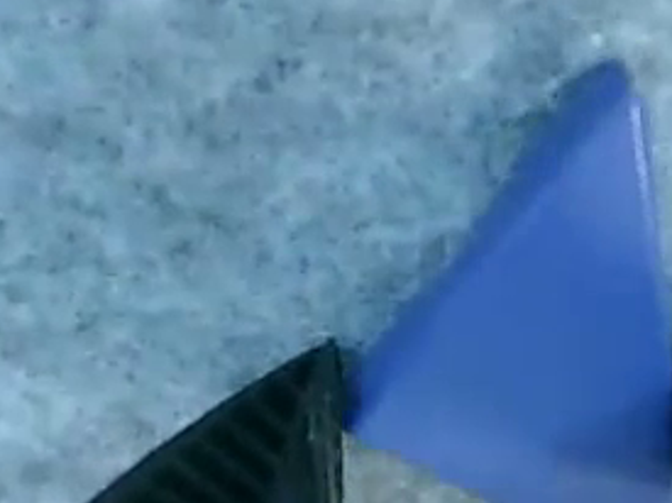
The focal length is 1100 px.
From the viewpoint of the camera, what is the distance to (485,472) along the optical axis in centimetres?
11.9

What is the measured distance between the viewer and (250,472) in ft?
0.353

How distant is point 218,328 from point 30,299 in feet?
0.065

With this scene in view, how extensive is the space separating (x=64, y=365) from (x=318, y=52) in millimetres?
47

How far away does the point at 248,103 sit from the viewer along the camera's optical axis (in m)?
0.106

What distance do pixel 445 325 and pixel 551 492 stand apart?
0.025m

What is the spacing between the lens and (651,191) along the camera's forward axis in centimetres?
10.0

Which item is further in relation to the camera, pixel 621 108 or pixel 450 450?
pixel 450 450

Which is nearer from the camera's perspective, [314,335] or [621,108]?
[621,108]

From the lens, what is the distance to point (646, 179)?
3.92 inches

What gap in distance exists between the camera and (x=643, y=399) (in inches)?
4.42

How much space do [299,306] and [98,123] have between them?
2.8cm

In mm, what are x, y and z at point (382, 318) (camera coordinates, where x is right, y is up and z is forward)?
(5, -7, 117)

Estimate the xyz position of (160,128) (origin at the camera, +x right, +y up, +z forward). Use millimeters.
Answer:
(-17, 12, 108)

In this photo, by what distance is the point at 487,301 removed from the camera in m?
0.107

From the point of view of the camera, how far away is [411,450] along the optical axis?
0.118 metres

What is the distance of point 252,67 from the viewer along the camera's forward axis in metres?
0.104

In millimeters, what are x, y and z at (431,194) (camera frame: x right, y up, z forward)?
(9, 6, 109)

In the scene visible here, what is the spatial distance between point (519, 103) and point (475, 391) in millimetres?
30
